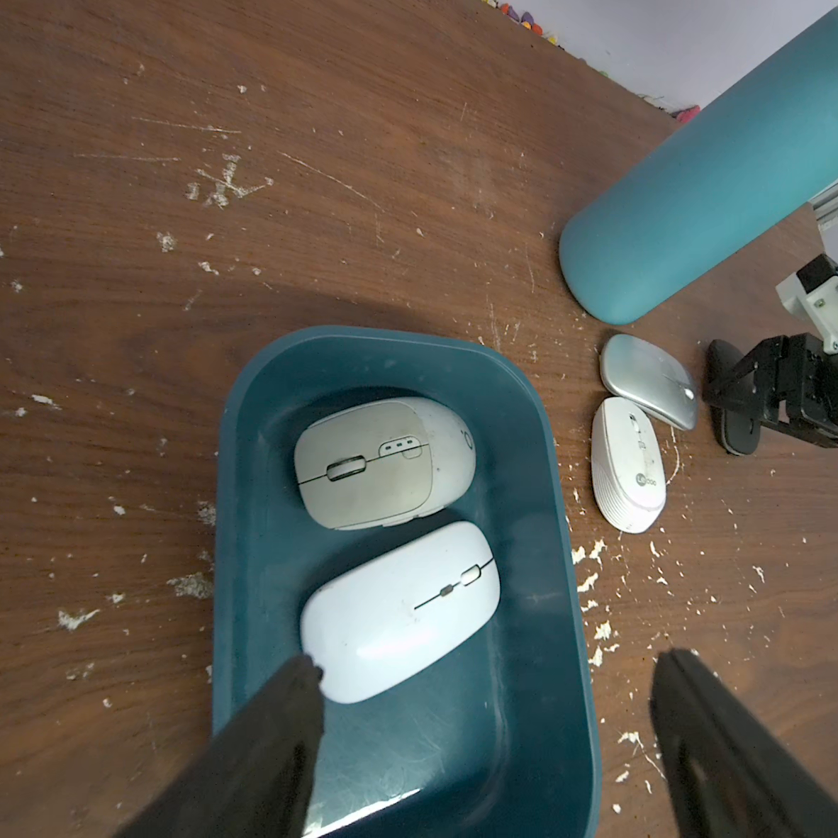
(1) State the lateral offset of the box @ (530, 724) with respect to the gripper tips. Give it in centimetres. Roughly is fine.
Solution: It comes to 3 centimetres right.
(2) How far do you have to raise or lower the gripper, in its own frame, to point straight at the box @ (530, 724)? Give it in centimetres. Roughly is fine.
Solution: Go 17 centimetres down.
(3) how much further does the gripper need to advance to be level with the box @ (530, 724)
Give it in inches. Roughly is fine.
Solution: Approximately 4 inches.
